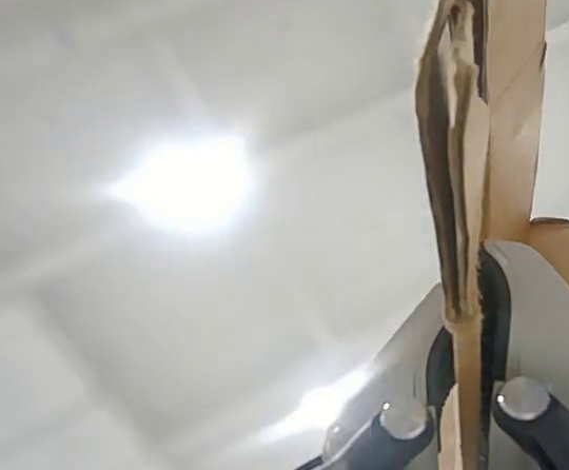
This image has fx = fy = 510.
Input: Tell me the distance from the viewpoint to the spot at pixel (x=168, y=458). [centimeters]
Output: 449.1 centimeters.
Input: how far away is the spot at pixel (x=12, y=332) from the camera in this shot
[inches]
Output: 171.3 inches.
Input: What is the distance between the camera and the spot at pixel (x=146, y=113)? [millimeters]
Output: 4518 millimeters.
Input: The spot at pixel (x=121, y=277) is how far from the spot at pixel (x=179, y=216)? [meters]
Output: 0.639 meters.
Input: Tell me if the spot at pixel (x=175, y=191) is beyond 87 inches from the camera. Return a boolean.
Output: True
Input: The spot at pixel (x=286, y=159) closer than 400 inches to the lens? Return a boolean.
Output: True
